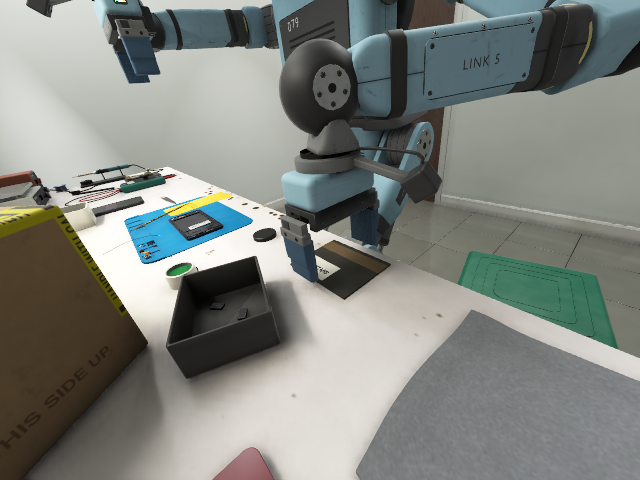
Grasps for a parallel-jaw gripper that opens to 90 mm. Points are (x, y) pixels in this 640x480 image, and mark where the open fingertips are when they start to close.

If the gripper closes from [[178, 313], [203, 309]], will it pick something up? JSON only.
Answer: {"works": false, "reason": "blocked"}

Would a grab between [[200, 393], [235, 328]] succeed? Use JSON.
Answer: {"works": true}

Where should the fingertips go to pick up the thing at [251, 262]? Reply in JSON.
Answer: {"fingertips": [[250, 314], [287, 297]]}

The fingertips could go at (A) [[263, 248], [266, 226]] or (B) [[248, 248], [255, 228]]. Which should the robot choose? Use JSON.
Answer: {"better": "A", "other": "slips"}

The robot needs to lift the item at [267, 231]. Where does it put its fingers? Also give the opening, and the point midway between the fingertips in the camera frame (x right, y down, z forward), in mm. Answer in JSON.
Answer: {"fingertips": [[247, 240], [282, 232]], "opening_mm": 60, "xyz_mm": [-94, -6, 429]}

